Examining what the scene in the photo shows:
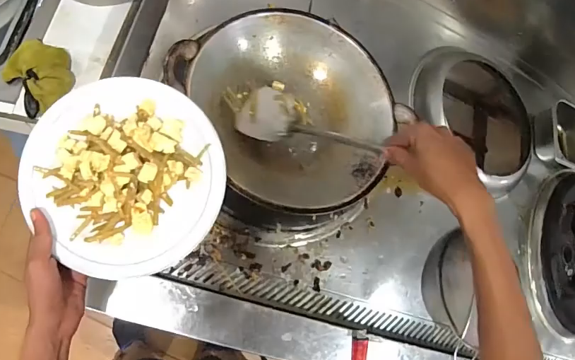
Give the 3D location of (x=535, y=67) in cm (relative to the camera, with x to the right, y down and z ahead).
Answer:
(57.5, -27.3, 85.5)

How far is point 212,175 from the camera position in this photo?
0.470 meters

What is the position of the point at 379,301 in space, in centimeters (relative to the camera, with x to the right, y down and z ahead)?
(16.5, 20.2, 72.4)

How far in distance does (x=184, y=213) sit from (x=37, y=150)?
178 mm

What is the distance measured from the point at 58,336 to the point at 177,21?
1.909 feet

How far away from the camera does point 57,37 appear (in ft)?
2.345

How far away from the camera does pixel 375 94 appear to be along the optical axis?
0.709 metres

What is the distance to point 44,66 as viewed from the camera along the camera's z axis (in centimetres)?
65.4

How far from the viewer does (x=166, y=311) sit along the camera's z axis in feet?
1.969

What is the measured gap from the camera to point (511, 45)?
2.782ft

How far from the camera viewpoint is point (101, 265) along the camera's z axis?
0.424m

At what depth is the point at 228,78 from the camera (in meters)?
0.673

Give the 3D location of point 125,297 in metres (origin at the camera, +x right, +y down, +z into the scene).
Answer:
(-0.236, 0.171, 0.589)

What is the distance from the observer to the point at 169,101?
1.568 ft
